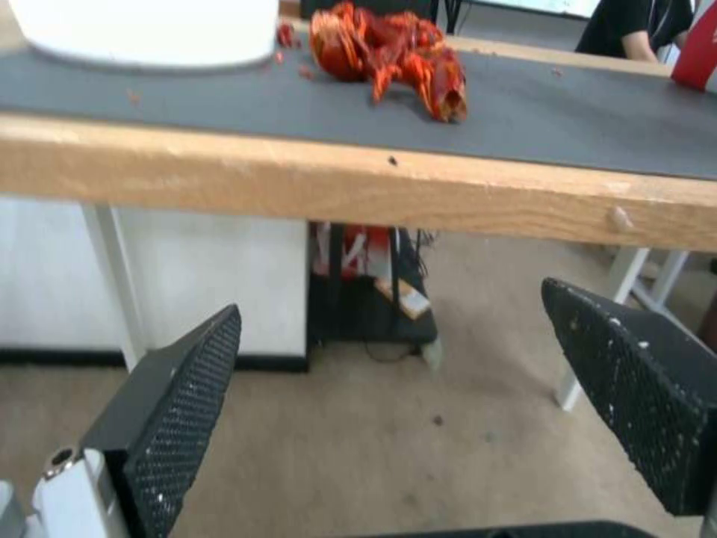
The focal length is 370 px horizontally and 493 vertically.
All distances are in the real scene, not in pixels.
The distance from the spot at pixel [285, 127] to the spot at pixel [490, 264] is 161.6 centimetres.
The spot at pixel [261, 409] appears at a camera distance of 102.9 centimetres.
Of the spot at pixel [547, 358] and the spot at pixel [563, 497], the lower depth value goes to the spot at pixel [563, 497].
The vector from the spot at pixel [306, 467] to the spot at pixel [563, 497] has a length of 67.1 centimetres.
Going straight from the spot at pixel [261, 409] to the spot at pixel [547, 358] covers 97.8 centimetres.
